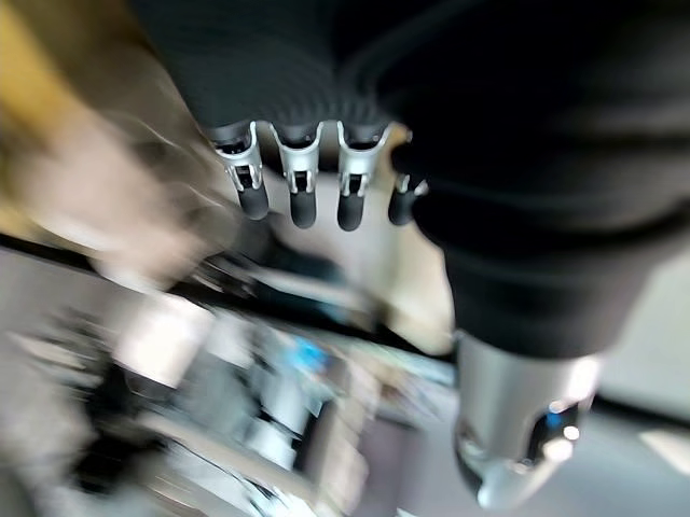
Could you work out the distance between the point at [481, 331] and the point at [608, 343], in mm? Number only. 28
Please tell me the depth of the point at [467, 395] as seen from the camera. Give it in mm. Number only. 160
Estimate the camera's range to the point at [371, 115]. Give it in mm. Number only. 61
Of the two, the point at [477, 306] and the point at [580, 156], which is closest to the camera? point at [580, 156]
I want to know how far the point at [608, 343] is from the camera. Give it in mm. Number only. 80
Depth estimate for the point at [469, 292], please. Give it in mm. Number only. 80
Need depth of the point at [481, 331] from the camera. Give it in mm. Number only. 89
